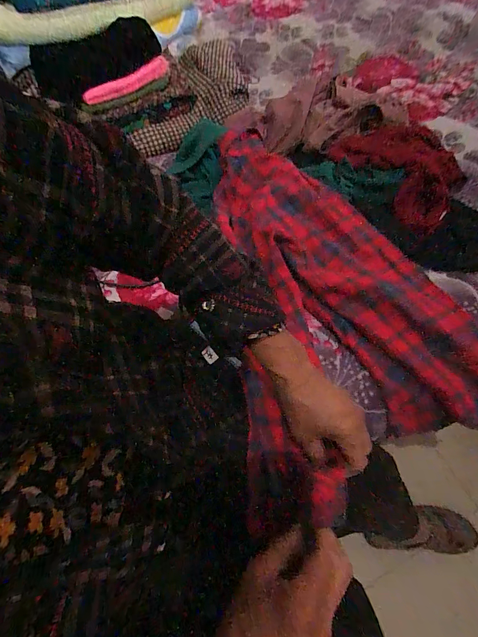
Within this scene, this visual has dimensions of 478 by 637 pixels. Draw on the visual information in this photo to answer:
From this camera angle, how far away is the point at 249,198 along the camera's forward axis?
56.8 centimetres

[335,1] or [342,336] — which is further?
[335,1]

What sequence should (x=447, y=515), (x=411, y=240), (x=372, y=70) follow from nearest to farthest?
(x=411, y=240), (x=447, y=515), (x=372, y=70)

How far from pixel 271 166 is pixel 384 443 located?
0.517m

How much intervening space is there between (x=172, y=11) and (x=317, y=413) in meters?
1.020

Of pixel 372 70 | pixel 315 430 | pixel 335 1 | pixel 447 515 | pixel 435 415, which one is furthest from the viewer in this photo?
pixel 335 1

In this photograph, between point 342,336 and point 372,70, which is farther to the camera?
point 372,70

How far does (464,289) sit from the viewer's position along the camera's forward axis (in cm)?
52.7

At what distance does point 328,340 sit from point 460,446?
22.49 inches

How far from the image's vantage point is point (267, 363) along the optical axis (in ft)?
0.973

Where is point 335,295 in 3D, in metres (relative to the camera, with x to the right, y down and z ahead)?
(0.150, -0.034, 0.483)

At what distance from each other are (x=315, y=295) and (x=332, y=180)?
0.250 metres

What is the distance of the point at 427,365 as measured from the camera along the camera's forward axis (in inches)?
17.58

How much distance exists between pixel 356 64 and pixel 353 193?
580 mm

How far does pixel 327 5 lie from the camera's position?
1.042 meters

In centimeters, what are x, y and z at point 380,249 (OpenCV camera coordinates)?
(24.2, -11.7, 53.6)

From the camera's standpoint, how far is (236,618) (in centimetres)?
24.0

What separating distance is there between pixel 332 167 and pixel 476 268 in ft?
1.029

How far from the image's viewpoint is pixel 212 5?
1.001m

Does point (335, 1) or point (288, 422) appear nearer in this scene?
point (288, 422)

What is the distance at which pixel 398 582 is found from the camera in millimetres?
777

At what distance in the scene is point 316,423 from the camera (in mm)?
292

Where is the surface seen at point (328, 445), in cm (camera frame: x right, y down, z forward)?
(8.6, 12.2, 29.8)
